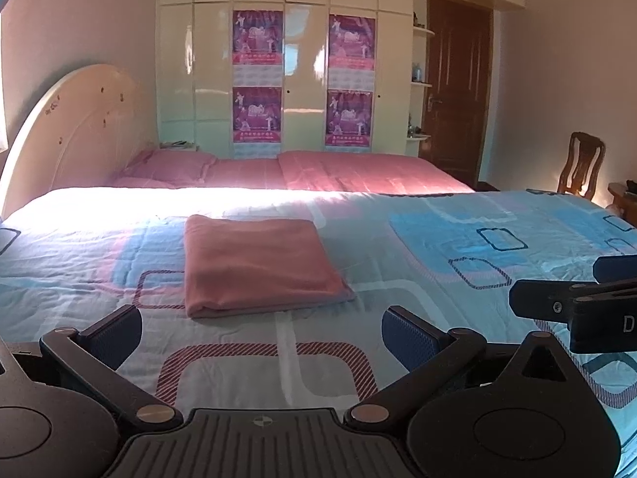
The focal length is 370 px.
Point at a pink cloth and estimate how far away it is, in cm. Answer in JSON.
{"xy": [259, 266], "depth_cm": 59.7}
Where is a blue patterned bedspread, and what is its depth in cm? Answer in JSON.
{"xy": [435, 254], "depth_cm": 70.4}
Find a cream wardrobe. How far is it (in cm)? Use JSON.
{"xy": [303, 54], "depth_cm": 270.5}
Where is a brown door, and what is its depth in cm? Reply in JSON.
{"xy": [457, 93], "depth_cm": 330.1}
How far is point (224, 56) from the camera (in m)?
2.68
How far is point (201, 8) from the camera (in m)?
2.49
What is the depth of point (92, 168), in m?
1.55
